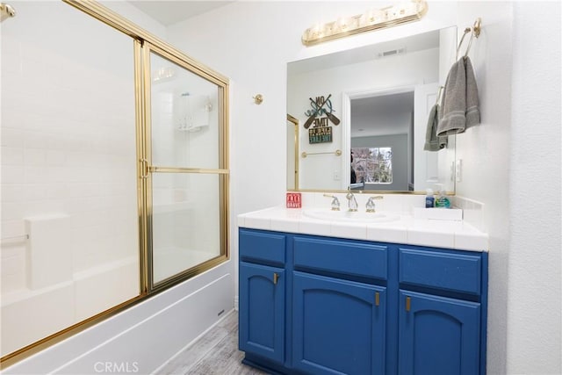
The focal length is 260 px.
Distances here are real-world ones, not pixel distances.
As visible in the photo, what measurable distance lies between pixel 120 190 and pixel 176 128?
767 mm

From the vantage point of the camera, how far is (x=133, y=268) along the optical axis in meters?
1.94

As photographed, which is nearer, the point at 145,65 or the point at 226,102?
the point at 145,65

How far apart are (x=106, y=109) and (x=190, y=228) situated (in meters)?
1.21

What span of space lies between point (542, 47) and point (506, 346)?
925 mm

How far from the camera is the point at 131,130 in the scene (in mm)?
2246

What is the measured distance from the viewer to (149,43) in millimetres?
1547

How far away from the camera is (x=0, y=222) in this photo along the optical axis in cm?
158

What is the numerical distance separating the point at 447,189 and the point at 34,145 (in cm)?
272

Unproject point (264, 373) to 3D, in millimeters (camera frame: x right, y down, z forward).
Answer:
(-94, 1078, 1484)

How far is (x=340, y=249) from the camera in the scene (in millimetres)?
1227

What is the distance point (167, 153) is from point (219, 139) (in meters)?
0.47

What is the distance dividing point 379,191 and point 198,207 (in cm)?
148

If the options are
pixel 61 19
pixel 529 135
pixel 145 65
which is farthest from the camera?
pixel 61 19

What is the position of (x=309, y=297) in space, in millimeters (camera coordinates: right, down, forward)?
(147, 564, 1318)

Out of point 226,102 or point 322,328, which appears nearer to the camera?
point 322,328

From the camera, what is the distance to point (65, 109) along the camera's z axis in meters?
1.91

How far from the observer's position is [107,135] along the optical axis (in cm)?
214

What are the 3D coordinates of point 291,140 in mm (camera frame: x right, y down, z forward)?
(86, -366, 2016)

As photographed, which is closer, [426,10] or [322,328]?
[322,328]

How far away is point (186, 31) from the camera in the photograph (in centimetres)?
243

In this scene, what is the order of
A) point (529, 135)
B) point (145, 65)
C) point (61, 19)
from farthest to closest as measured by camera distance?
point (61, 19) > point (145, 65) > point (529, 135)

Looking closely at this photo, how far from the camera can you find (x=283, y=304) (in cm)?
139
